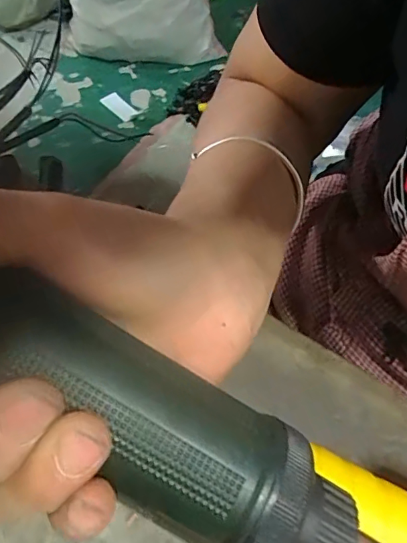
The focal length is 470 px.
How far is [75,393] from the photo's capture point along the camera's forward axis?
0.419 ft

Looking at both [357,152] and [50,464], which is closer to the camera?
[50,464]

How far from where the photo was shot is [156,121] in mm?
1649

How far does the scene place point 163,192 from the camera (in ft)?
4.901

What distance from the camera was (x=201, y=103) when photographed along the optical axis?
157.1 centimetres

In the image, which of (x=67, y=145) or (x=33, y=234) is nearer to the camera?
(x=33, y=234)

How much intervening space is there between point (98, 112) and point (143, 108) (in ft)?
0.550

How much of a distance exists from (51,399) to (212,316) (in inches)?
2.43

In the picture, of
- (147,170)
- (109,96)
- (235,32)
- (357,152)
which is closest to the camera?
(357,152)

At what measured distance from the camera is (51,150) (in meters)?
1.535

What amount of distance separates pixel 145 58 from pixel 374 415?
181.9 cm

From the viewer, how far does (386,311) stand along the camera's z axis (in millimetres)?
368

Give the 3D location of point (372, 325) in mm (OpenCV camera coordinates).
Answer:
(133, 42, 374)

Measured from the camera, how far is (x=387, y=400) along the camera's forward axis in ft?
0.811

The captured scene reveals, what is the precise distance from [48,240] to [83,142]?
1.561m

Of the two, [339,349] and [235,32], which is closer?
[339,349]

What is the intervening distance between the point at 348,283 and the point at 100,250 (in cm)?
28.9

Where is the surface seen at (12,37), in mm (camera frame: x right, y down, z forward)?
(-824, -1004, 1916)

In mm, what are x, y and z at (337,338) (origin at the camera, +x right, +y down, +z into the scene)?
(109, 53, 388)

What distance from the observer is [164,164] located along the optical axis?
1517 mm

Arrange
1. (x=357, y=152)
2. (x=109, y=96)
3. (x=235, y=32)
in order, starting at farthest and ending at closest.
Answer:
(x=235, y=32), (x=109, y=96), (x=357, y=152)

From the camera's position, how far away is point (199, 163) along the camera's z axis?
0.248 meters

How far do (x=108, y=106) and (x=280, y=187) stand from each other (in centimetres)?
161.4
